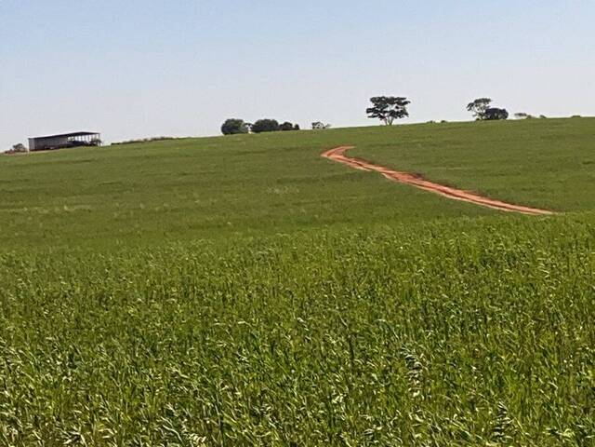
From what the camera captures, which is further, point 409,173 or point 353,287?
point 409,173

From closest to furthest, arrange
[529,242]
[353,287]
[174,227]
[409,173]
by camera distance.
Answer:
1. [353,287]
2. [529,242]
3. [174,227]
4. [409,173]

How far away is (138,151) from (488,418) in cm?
6892

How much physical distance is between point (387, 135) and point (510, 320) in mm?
64848

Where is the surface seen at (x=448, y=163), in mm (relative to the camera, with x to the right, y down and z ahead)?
(10412, -4133, 46156)

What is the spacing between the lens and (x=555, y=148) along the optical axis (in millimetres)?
51562

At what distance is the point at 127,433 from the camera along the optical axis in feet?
19.5

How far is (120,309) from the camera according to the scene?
10.9 meters

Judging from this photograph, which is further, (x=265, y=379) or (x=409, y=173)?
(x=409, y=173)

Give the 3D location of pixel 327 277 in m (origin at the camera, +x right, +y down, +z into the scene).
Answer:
(0.55, 0.99, 12.23)

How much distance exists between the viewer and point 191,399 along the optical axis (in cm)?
640

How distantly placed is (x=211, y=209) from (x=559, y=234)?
19.8 m

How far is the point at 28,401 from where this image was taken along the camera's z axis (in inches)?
265

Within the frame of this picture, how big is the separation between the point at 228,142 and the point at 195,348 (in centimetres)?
7052

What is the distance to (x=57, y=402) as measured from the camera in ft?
22.4

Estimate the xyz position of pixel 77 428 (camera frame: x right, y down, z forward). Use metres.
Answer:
(-2.00, 1.87, 6.09)

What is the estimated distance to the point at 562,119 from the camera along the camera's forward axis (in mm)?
79875

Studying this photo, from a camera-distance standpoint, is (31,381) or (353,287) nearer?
(31,381)

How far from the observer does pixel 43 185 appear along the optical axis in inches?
1829

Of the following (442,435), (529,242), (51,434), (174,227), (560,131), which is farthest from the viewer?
(560,131)

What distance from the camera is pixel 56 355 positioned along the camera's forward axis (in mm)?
8406

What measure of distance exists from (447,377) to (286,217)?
22309mm

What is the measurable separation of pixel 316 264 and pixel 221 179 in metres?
32.0
